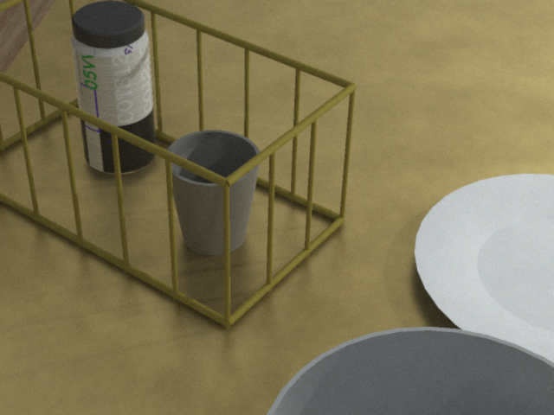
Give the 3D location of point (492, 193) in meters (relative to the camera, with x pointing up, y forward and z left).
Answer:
(0.012, 0.851, -0.187)

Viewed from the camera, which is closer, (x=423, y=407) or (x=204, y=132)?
(x=423, y=407)

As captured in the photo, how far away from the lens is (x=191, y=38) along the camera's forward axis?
42.46 inches

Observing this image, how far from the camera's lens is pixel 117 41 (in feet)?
2.61

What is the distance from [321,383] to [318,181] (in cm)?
33.4

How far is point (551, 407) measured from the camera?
0.57 meters

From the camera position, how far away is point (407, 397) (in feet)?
2.00

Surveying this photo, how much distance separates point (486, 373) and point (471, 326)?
5.36 inches

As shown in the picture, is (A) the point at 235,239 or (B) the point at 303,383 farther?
(A) the point at 235,239

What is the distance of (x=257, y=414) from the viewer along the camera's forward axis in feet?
2.20

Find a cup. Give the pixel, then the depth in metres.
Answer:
(208, 198), 0.750 metres

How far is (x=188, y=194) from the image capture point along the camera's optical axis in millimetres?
754

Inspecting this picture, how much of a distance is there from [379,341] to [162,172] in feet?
1.20

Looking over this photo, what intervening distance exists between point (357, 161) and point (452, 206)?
0.365 feet

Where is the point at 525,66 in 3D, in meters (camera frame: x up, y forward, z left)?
(0.151, 1.049, -0.266)

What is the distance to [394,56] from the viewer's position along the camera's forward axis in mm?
1058

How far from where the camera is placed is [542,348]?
0.71 m

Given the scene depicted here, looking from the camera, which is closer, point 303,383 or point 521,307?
point 303,383
